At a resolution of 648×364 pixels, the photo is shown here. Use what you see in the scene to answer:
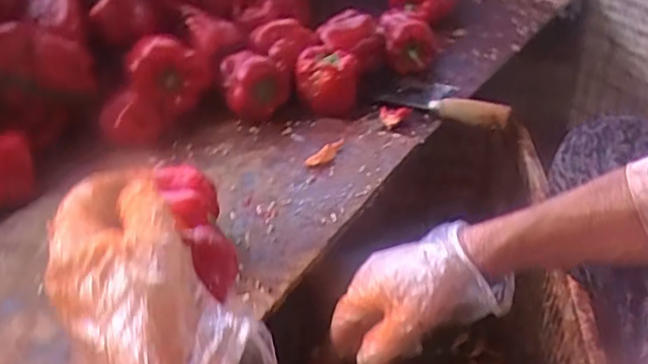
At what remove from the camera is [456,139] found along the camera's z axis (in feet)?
2.95

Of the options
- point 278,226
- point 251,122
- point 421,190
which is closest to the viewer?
point 278,226

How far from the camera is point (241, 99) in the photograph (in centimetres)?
75.0

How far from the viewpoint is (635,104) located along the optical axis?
3.859ft

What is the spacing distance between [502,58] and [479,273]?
0.54 m

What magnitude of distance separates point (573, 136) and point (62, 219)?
1.533 feet

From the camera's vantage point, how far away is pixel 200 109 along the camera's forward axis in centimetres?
74.7

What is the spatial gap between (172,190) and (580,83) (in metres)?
1.02

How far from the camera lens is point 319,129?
29.28 inches

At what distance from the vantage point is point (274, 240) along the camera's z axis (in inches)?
22.85

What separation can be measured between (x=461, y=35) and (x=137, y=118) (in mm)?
545

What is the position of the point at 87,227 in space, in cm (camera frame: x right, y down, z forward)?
(-12.1, 2.3, 31.4)

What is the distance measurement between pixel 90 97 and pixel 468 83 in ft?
1.65

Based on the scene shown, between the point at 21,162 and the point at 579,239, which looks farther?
the point at 21,162

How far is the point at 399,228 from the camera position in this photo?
3.028 feet

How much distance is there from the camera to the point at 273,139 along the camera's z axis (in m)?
0.73

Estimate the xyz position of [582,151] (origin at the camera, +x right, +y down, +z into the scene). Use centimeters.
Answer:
(24.3, -2.8, 57.9)

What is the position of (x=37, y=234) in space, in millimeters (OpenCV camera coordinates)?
(-274, 51, 589)

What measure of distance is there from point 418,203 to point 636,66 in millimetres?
544

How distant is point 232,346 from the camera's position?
28.6 centimetres

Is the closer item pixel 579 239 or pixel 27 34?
pixel 579 239

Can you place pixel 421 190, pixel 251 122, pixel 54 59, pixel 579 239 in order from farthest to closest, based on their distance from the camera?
pixel 421 190 → pixel 251 122 → pixel 54 59 → pixel 579 239
